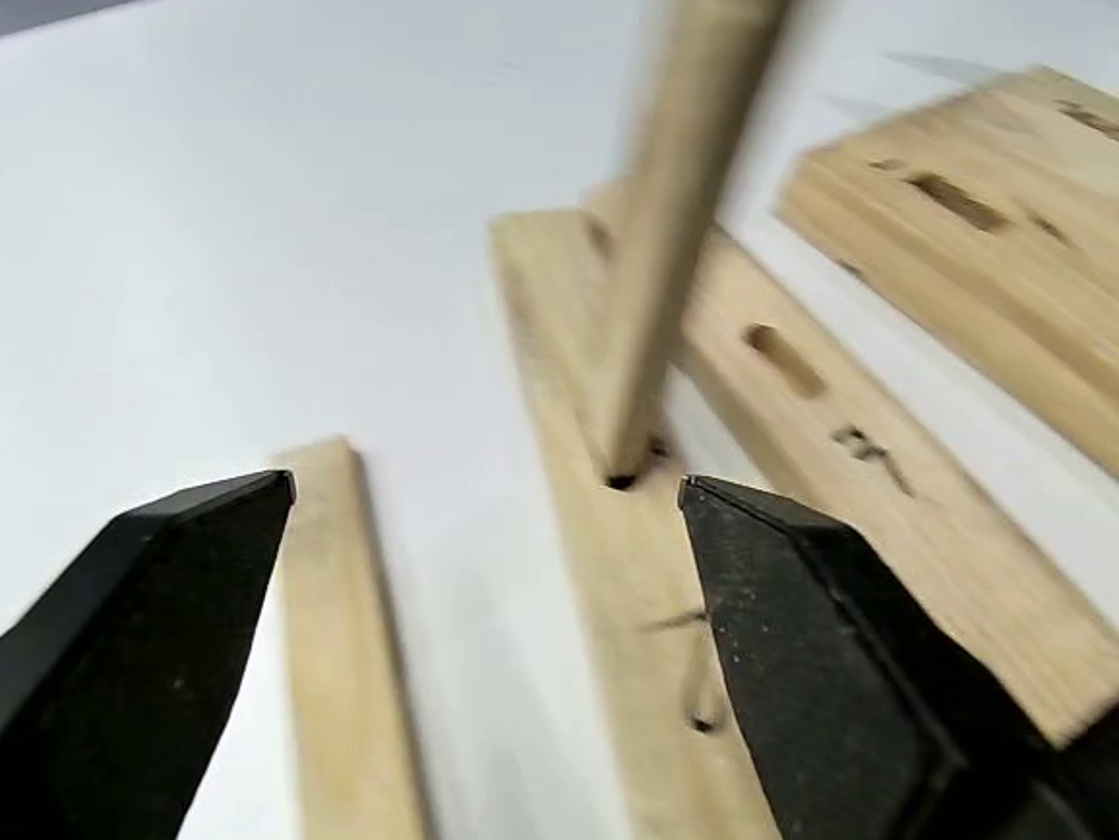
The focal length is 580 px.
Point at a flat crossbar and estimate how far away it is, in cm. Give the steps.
Position in the image: (357, 670)
Edges: (282, 661), (396, 649)
Size in pixels = √((396 − 282)² + (661 − 649)²) = 115 px
Physical size ≈ 2.8 cm
Depth = focal length × physical size ÷ size in pixels = 580 × 2.8 ÷ 115 = 14.1 cm
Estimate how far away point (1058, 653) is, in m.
0.125
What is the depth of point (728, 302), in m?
0.191
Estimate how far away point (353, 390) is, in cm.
20.6
